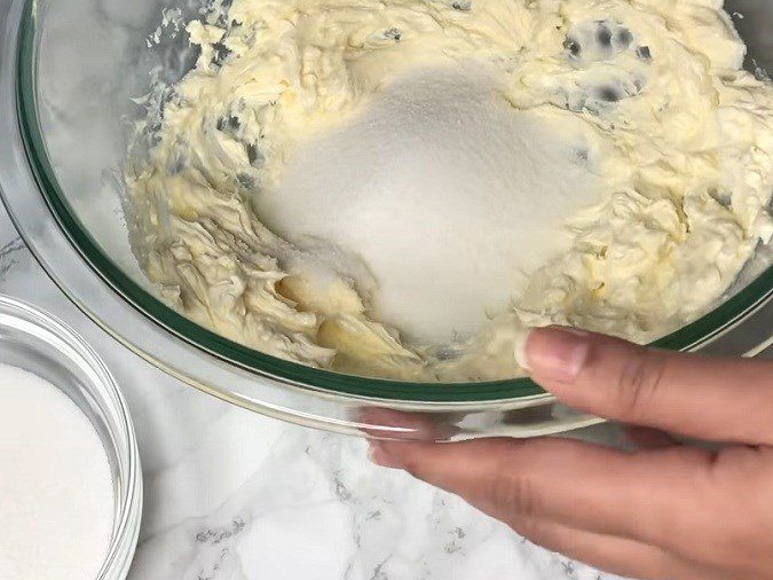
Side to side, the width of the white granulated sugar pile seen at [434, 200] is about 3.7 inches.
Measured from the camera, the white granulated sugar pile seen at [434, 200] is 17.6 inches away.
